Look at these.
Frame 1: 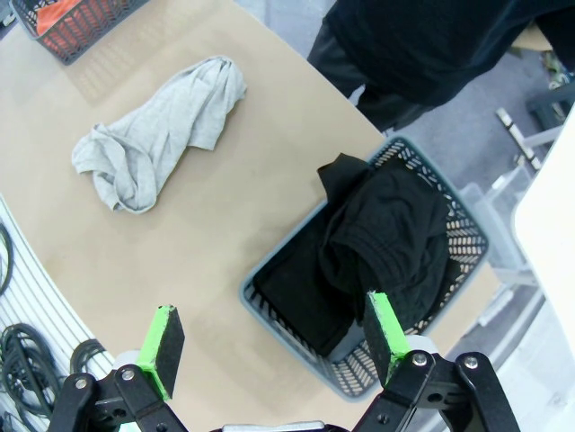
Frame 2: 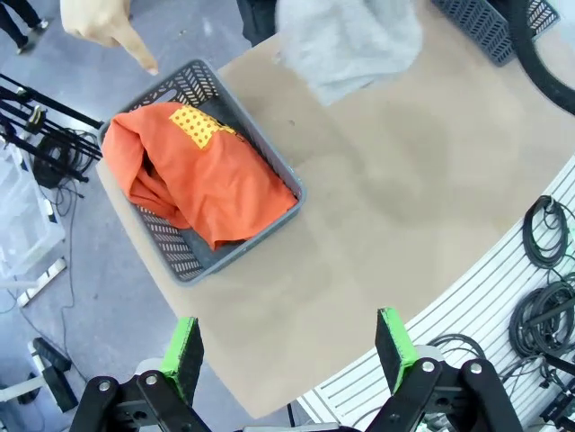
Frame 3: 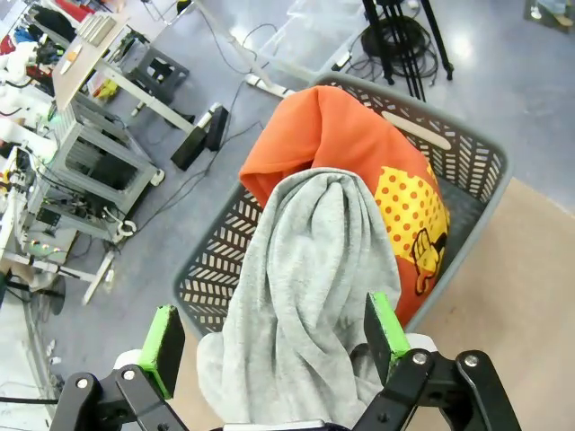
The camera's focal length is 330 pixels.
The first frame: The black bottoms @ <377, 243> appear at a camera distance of 35.3 cm.
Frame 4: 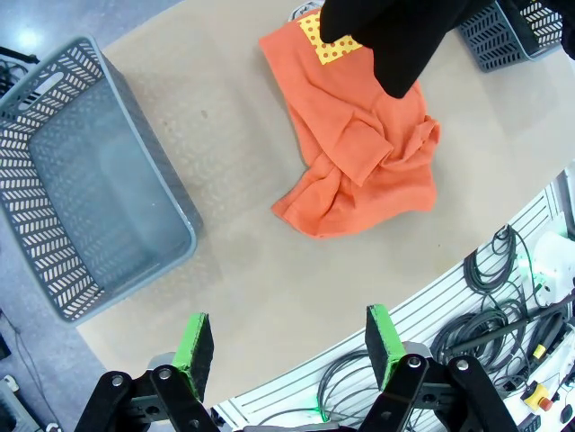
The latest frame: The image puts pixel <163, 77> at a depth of 42.3 cm.
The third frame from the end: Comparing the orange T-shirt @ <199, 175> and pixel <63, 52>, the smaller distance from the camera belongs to the orange T-shirt @ <199, 175>.
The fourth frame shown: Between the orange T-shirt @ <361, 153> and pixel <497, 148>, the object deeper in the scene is pixel <497, 148>.
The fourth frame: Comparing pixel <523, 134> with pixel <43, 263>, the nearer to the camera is pixel <43, 263>.
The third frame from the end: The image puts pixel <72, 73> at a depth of 165.5 cm.
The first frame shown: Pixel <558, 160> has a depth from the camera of 59.0 cm.
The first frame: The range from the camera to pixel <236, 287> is 49.7 cm.
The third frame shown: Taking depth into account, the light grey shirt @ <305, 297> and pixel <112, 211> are 204.6 cm apart.
